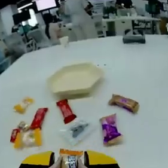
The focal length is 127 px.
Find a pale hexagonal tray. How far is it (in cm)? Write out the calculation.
Location: (75, 80)
Endpoints: (48, 86), (102, 75)
Span in the image = √((102 - 48)² + (86 - 75)²) = 55 px
Real span ≈ 20.4 cm
Distance = focal length × real span / span in the image = 127 × 20.4 / 55 = 47.1 cm
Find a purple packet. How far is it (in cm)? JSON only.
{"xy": [109, 128], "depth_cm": 26.2}
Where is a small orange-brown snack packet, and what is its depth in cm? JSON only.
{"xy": [70, 167], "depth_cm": 8.9}
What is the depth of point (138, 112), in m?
0.296
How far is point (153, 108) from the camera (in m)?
0.289
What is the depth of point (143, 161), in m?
0.191
